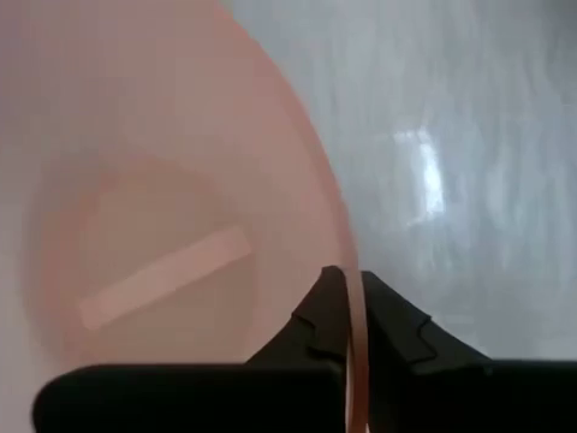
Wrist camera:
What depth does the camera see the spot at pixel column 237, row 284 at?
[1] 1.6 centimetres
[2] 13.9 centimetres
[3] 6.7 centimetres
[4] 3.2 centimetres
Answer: 2
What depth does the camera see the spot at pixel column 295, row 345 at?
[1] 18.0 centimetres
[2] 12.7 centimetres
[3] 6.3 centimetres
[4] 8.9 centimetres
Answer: 3
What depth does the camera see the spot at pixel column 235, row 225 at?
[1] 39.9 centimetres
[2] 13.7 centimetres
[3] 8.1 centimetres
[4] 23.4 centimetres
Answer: 2
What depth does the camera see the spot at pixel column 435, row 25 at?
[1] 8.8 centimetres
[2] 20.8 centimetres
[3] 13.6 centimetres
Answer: 3
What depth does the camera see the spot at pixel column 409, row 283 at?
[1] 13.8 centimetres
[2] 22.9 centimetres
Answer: 1
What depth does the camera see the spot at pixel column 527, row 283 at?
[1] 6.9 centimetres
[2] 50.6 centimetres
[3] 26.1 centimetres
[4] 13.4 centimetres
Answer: 4
